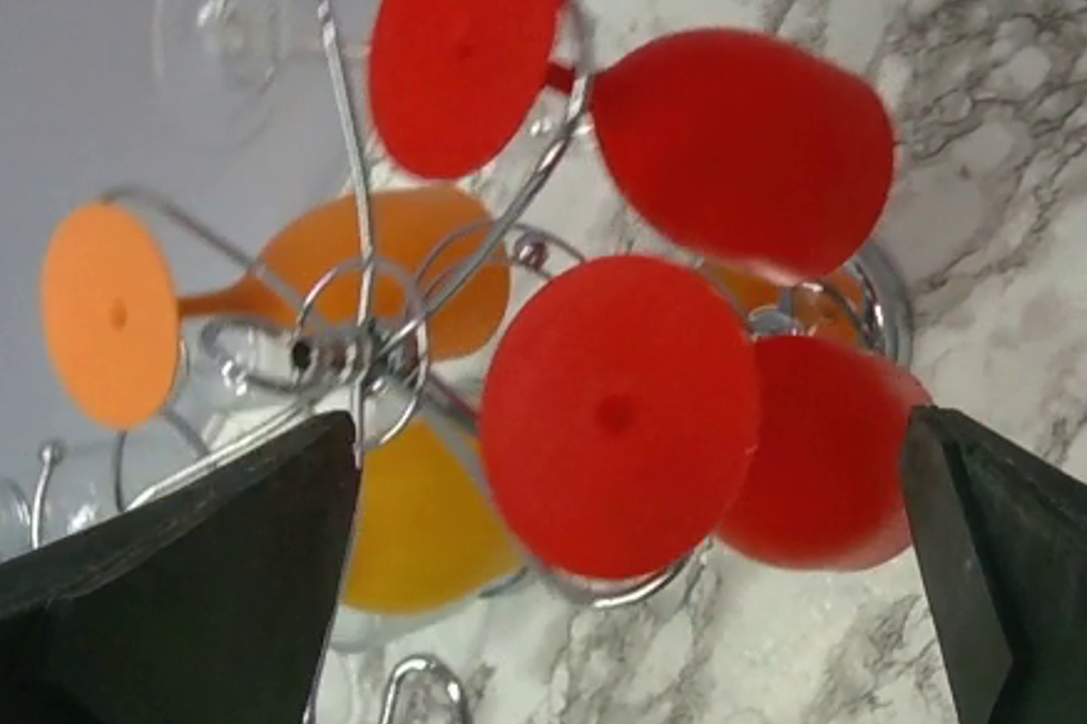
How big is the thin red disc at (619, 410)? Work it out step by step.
Physical size ≈ 7.3 cm
Edges: (619, 257), (619, 578)
Apparent size = 578 − 257 = 321 px
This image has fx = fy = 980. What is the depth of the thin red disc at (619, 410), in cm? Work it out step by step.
Distance = focal length × physical size ÷ apparent size = 980 × 7.3 ÷ 321 = 22.3 cm
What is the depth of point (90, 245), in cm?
32.1
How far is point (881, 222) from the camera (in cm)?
53.8
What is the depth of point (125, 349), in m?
0.320
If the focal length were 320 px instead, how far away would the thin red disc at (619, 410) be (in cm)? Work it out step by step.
Distance = focal length × physical size ÷ apparent size = 320 × 7.3 ÷ 321 = 7.3 cm
